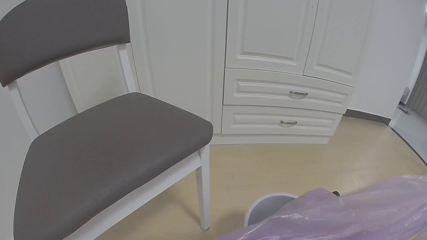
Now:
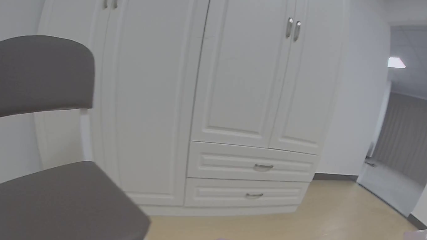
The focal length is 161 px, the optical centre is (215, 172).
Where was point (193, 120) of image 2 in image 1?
[227, 47]
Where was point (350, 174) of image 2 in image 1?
[383, 116]
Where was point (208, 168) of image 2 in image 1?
[244, 95]
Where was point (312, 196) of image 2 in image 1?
[344, 131]
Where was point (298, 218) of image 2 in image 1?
[329, 150]
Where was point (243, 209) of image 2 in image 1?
[277, 137]
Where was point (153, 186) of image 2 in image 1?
hidden
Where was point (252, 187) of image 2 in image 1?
[286, 115]
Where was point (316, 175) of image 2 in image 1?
[348, 111]
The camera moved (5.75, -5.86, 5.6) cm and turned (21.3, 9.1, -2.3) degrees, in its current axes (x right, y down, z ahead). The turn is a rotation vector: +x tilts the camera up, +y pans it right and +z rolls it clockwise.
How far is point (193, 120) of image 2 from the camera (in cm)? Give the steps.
Same point in image 1: (227, 47)
Lens distortion: too large to triangulate
Estimated depth ≈ 67.7 cm
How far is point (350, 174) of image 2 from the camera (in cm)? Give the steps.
Same point in image 1: (383, 116)
Lens distortion: too large to triangulate
Estimated depth ≈ 185.9 cm
